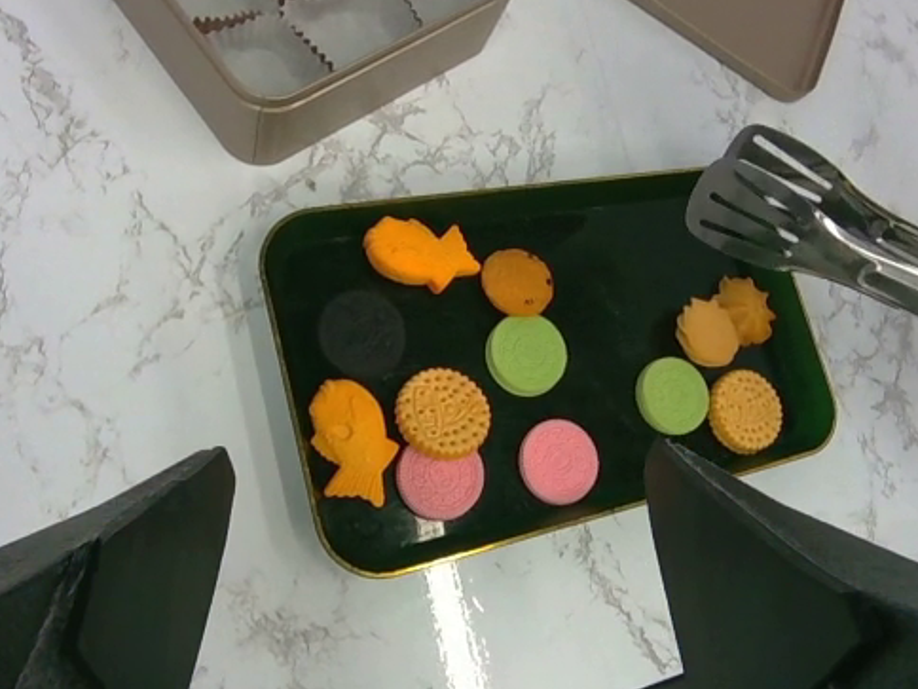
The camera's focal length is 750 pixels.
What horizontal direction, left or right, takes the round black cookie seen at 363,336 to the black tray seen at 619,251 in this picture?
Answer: Right
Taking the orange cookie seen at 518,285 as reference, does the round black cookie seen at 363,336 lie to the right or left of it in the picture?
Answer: Left
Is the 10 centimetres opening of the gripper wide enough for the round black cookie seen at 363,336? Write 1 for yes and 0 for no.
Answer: 1
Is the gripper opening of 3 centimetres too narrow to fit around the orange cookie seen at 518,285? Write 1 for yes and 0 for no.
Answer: 1
